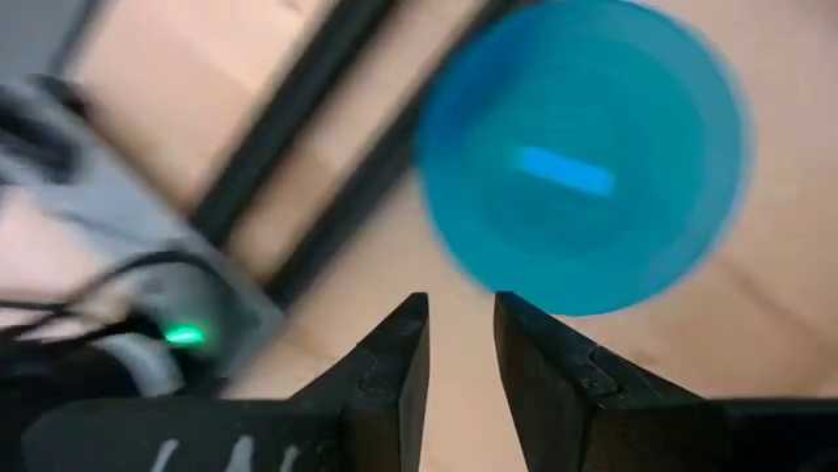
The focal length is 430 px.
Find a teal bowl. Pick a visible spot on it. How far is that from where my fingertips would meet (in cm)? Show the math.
Where the fingertips would meet: at (461, 314), depth ~ 11.0 cm
Teal bowl: at (584, 156), depth ~ 19.6 cm
Forward = object depth - fingertip depth = 19.6 - 11.0 = 8.6 cm
Right of the fingertips ~ 6.5 cm
Down from the fingertips ~ -5.8 cm
Straight-line distance = sqrt(forward**2 + right**2 + down**2) = sqrt(8.6**2 + 6.5**2 + (-5.8)**2) = 12.2 cm
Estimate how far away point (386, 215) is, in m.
0.223
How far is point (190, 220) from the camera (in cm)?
22.5
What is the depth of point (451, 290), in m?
0.224
